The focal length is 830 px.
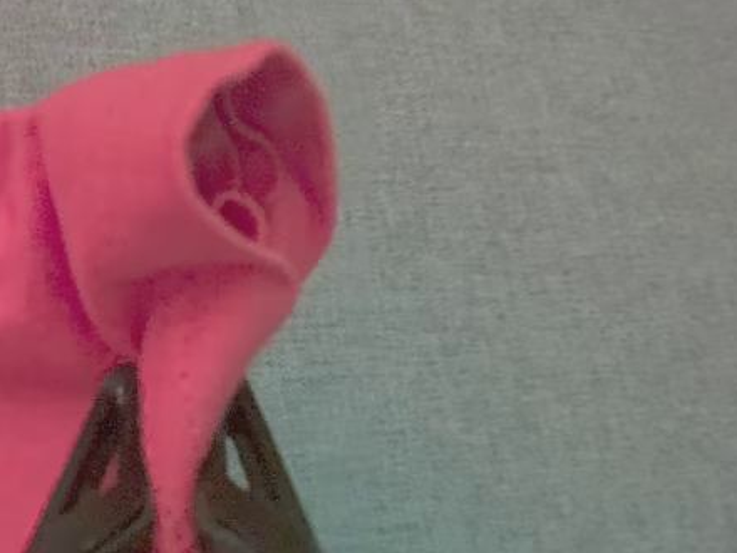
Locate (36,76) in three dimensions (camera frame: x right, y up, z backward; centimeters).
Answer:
(-6.1, 3.8, -14.8)

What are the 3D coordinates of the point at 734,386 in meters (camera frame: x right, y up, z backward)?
(0.076, -0.023, -0.202)

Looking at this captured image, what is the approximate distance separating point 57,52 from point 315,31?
0.187ft

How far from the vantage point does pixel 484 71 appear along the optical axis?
20.0 centimetres

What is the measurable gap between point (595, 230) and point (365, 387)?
0.226 ft

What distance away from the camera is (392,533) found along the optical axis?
15.2 cm

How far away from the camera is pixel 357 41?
18.6 centimetres

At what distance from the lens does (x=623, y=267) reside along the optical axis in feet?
0.650

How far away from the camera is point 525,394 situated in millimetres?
175

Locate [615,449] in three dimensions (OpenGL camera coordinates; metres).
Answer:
(0.047, -0.034, -0.182)

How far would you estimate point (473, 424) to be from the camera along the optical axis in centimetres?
16.8

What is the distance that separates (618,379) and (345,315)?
6.1 centimetres

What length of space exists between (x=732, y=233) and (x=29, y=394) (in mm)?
168

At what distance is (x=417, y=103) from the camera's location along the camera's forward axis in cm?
18.8

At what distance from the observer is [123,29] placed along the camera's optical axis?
0.160 metres

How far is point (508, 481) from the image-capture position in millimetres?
168
